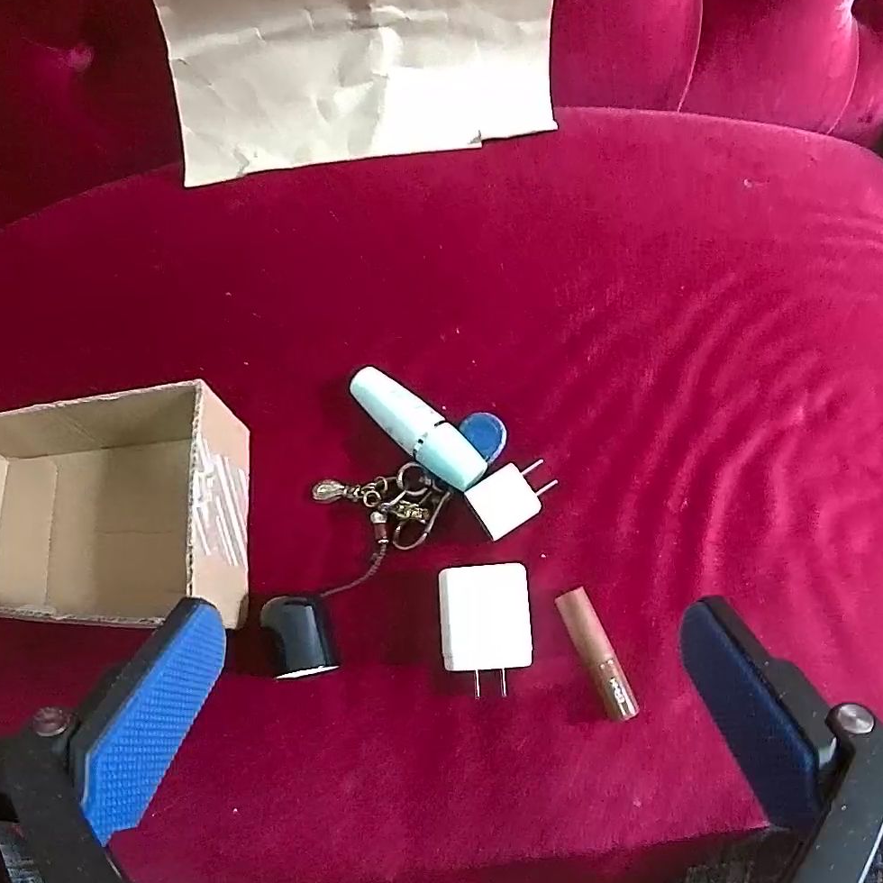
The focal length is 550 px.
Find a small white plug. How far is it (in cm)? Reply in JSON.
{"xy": [504, 501], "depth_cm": 26.9}
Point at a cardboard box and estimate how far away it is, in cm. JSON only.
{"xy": [104, 509], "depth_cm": 28.9}
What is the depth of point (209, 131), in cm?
36.6
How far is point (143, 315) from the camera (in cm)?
34.0
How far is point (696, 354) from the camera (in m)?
0.316
